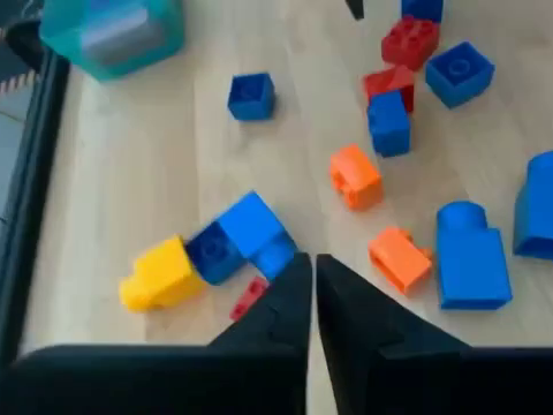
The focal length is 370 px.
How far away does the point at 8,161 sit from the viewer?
5.950ft

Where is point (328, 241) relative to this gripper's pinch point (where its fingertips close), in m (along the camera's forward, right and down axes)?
(0.145, 0.025, 0.003)

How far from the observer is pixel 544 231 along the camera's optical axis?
189 millimetres

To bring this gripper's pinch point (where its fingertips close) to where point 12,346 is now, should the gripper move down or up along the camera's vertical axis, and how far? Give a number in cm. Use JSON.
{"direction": "down", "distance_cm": 8.7}

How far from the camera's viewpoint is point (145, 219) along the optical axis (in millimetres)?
308

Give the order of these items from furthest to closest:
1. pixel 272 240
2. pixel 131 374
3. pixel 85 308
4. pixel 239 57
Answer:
1. pixel 239 57
2. pixel 85 308
3. pixel 272 240
4. pixel 131 374

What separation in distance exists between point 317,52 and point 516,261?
23.0cm

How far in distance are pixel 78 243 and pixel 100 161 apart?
8.3 cm

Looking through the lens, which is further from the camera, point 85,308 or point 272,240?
point 85,308

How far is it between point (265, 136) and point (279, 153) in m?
0.023

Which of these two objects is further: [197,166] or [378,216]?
[197,166]

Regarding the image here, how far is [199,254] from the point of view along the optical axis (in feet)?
0.831

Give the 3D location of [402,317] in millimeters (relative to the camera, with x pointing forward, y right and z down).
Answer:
(68, 23, 20)

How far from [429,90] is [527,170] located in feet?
0.315

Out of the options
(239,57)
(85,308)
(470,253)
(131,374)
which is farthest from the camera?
(239,57)

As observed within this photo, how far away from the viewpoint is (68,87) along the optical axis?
42.2cm

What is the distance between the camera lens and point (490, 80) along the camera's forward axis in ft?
0.845

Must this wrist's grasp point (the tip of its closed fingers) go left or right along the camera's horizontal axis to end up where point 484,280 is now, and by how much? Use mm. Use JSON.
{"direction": "right", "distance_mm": 95}

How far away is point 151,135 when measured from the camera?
34.9 cm

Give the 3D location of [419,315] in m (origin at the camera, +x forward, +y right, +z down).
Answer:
(0.218, 0.084, 0.063)

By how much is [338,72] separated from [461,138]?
117mm

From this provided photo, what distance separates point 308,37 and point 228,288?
0.238 metres

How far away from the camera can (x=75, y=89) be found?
0.416 m

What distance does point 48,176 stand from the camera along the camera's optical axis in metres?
0.364

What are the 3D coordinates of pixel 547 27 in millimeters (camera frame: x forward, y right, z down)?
(275, 202, -134)

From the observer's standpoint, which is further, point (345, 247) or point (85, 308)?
point (85, 308)

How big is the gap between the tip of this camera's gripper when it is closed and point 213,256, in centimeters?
15.0
